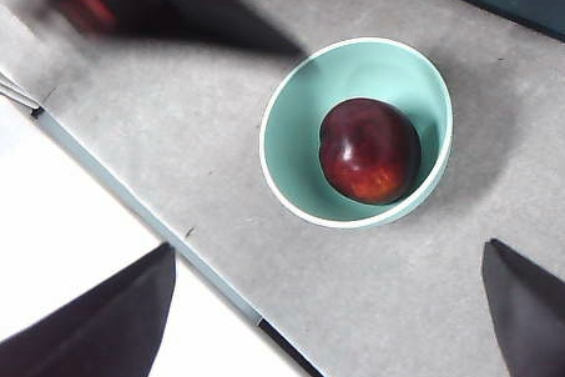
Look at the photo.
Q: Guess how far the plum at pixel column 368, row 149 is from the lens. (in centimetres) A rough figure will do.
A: approx. 32 centimetres
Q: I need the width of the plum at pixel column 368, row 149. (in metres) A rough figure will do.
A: approx. 0.06 metres
